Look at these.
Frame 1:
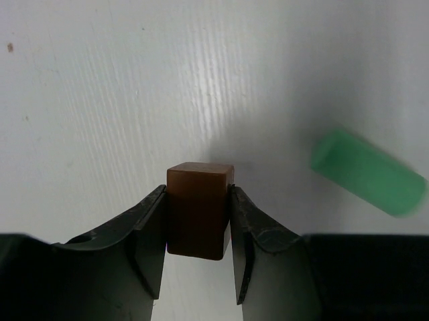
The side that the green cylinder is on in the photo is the right.
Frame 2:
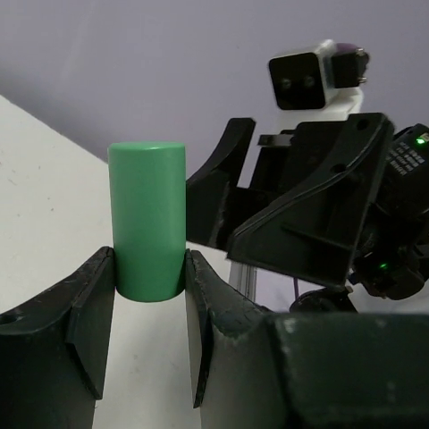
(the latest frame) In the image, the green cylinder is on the left.
